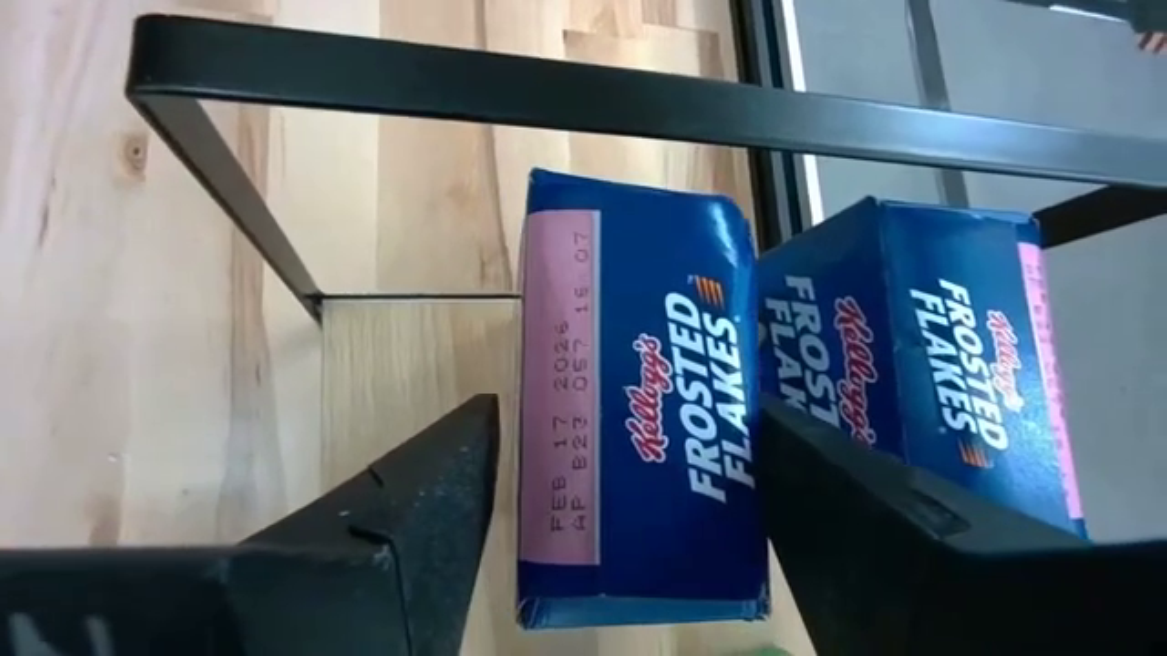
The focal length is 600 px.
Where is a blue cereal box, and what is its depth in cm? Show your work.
Location: (642, 540)
Edges: (522, 399), (757, 399)
Size in pixels = 757 - 522 = 235 px
True size ~ 3.7 cm
Distance = focal length * true size / size in pixels = 600 * 3.7 / 235 = 9.4 cm
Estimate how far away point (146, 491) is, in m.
0.216
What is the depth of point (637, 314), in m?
0.093
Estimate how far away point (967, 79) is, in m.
1.614
